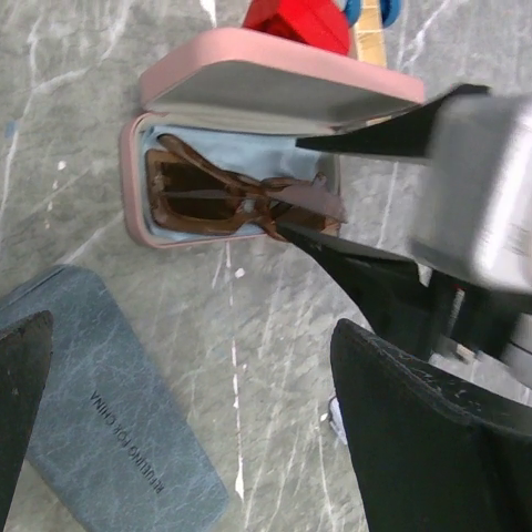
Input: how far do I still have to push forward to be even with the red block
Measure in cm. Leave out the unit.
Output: 21.0
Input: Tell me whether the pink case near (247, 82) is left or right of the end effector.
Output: right
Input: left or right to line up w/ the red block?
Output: right
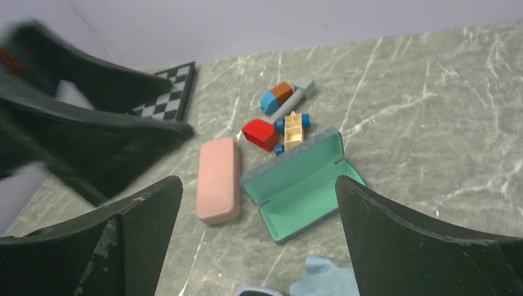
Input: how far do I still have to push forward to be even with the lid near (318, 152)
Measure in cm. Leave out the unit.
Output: 16.5
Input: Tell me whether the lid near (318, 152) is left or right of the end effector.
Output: right
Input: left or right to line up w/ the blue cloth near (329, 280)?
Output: right
